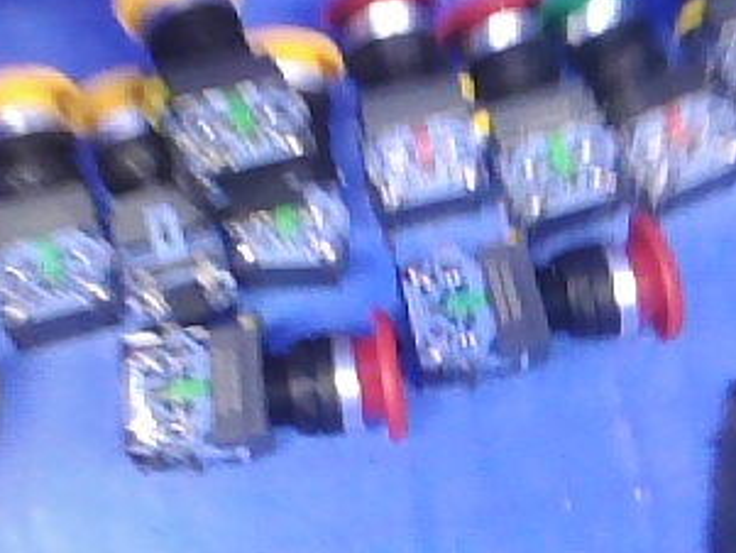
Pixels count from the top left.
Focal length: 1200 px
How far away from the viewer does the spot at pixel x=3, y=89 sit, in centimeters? It's 35.1 cm away.
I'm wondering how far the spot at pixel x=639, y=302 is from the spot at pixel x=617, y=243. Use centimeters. Looks like 1.8 cm.
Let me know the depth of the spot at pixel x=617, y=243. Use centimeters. Around 34.8 cm.
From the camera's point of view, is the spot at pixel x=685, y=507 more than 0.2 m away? Yes
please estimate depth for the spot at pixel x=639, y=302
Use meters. Around 0.344 m.
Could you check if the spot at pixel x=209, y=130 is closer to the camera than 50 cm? Yes
